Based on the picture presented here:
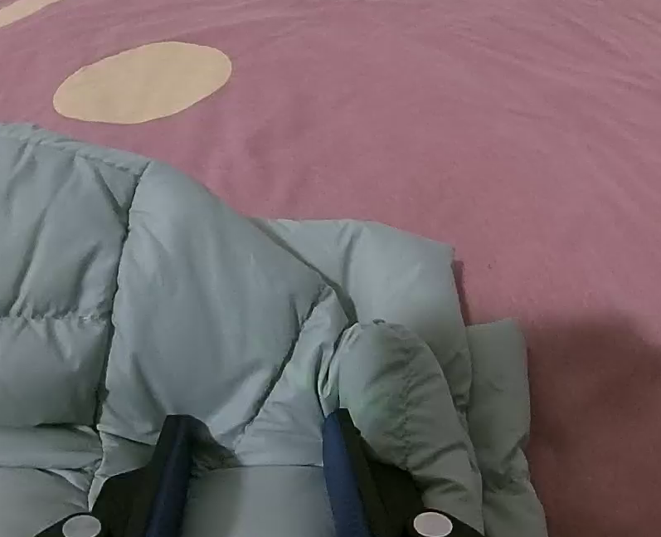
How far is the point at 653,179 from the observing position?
8.28 inches

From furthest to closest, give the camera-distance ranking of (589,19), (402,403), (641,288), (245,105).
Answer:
1. (589,19)
2. (245,105)
3. (641,288)
4. (402,403)

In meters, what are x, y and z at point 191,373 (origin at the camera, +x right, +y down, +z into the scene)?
(-0.031, 0.023, 0.108)

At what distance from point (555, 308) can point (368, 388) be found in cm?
8.9

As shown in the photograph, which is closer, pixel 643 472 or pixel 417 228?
pixel 643 472

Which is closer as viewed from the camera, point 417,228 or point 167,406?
point 167,406

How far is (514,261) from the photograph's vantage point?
0.171 meters

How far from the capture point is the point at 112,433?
0.105 m

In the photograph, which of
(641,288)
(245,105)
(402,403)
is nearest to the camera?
(402,403)

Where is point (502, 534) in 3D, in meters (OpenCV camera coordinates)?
(0.041, 0.059, 0.099)

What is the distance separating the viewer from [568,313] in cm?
15.7

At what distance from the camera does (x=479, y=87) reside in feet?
0.831

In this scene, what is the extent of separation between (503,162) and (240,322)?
14.8 centimetres

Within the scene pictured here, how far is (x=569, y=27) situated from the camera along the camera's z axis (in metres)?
0.337

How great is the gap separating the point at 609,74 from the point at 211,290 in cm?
31.0

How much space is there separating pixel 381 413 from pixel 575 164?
0.172 meters

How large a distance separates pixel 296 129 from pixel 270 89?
4.2 centimetres

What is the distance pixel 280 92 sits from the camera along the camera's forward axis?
244mm

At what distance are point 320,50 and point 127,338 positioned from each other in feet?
0.743

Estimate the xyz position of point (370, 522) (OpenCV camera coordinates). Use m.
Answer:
(0.008, 0.040, 0.075)

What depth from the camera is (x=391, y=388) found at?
0.327 ft

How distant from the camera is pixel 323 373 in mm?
109

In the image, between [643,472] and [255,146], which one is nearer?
[643,472]
